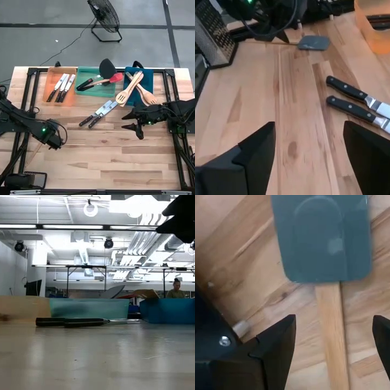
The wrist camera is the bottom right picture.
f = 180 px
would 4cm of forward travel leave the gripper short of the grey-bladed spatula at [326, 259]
No
